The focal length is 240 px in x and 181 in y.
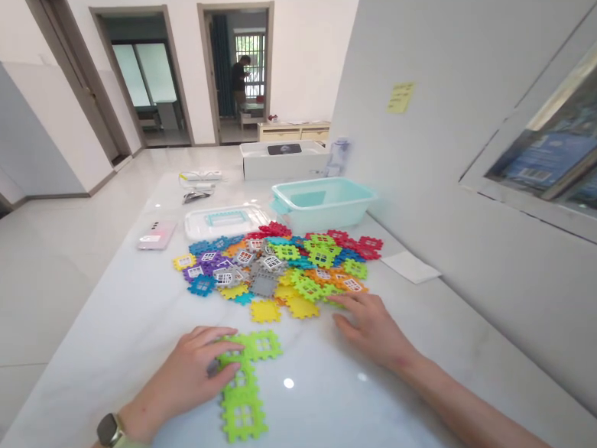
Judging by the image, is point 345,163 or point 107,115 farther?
point 107,115

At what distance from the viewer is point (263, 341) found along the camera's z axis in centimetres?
36.8

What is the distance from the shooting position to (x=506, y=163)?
0.464 meters

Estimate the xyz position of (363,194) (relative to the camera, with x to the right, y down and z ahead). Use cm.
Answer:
(17.5, -10.9, 72.7)

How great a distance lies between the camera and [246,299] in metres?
0.433

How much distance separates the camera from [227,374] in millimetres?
293

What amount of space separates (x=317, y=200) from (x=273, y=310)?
481 mm

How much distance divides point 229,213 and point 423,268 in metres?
0.516

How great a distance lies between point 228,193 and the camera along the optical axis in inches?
32.96

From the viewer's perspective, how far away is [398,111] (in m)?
0.631

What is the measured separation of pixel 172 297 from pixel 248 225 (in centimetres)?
31.6

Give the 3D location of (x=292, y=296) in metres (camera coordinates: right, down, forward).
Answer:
(-0.013, 0.180, 0.449)

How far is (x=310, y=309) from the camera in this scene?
0.434 m

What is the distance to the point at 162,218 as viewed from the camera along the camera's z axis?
658 millimetres

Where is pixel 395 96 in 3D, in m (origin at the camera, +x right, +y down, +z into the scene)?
(0.217, -0.393, 0.628)

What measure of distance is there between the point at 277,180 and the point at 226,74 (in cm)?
606.6

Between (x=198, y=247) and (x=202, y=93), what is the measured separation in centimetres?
381.5

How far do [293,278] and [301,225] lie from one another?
20.1 centimetres

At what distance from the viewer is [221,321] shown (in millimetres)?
388
